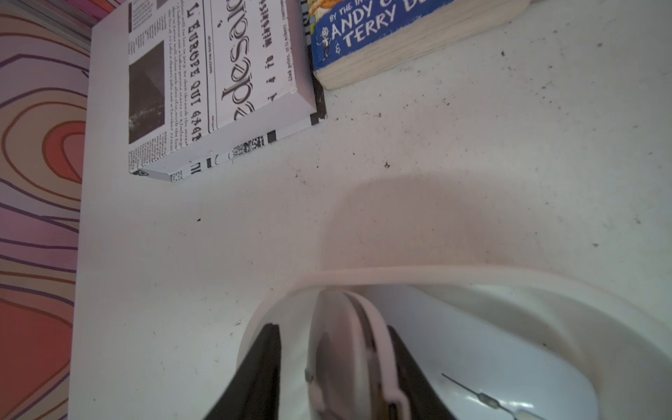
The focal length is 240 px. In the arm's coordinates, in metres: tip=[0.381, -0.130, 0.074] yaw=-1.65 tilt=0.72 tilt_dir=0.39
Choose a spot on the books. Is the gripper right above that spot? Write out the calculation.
Books: pixel (363, 32)
Spot straight below the gripper: (373, 304)
Offset right in the image ≈ 0.006 m, ignoring height (the point only appears left of the landing spot because of the viewpoint)
Offset up in the image ≈ 0.158 m
Image right, in the arm's axes = (cos(yaw), sin(yaw)) = (cos(-1.65), sin(-1.65)) = (-0.079, -0.997)
Image up, in the arm's axes = (-sin(yaw), cos(yaw)) = (0.997, -0.079)
Move = offset right × image right + offset up × image up = 0.006 × (-0.079, -0.997) + 0.158 × (0.997, -0.079) = (0.157, -0.018) m
New position = tip + move = (0.381, -0.130) + (0.157, -0.018) = (0.538, -0.148) m
Length of the move = √(0.157² + (-0.018)²) = 0.158 m
Lined up (within 0.02 m)? 0.158 ≥ 0.02, so no
